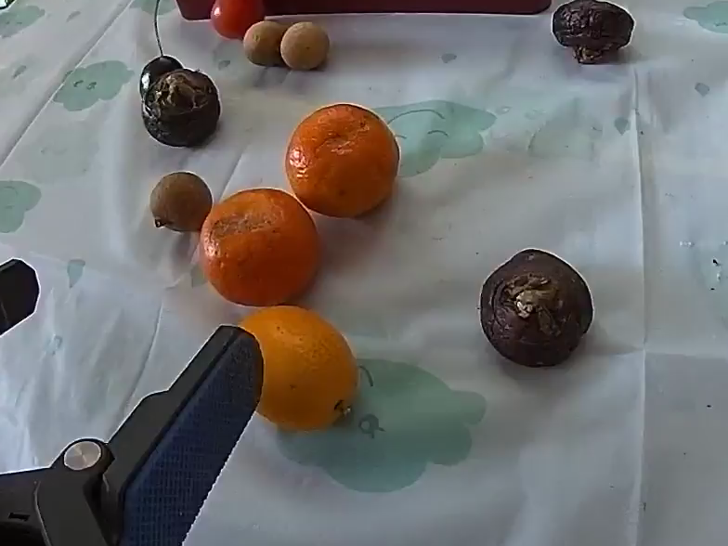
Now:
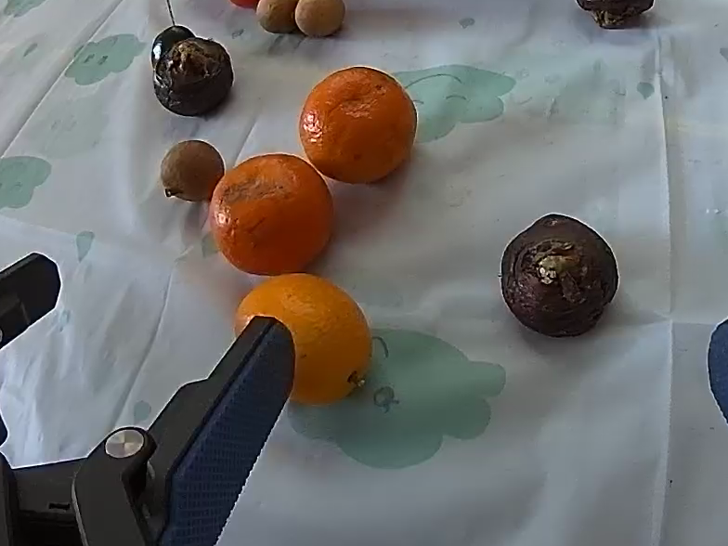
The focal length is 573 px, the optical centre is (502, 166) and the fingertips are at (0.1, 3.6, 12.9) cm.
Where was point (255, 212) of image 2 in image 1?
[244, 245]
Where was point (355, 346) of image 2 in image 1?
[341, 376]
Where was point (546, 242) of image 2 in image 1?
[523, 277]
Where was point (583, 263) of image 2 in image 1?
[559, 297]
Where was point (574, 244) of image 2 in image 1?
[550, 278]
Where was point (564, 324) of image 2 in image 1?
[540, 355]
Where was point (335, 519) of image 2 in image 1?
[324, 540]
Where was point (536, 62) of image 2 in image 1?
[516, 98]
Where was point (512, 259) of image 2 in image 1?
[490, 293]
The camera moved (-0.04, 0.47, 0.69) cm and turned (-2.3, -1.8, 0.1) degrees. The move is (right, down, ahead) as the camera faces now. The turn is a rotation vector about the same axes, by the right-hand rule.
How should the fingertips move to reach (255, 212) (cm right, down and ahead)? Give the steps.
Same point in image 1: (244, 245)
Lens distortion: too large to triangulate
Depth: about 16.4 cm
Right of the camera: about -7.6 cm
Down from the camera: about 1.4 cm
Offset = (right, down, depth) - fingertips = (-7.6, 1.4, 16.4) - (0.1, 3.6, 12.9) = (-7.7, -2.2, 3.5) cm
Between the fingers? no
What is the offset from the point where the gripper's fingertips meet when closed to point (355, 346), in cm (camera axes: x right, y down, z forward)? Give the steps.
Same point in image 1: (341, 376)
Lens distortion: too large to triangulate
Depth: about 14.4 cm
Right of the camera: about -3.9 cm
Down from the camera: about 4.8 cm
Offset = (right, down, depth) - fingertips = (-3.9, 4.8, 14.4) - (0.1, 3.6, 12.9) = (-4.0, 1.2, 1.5) cm
Between the fingers? maybe
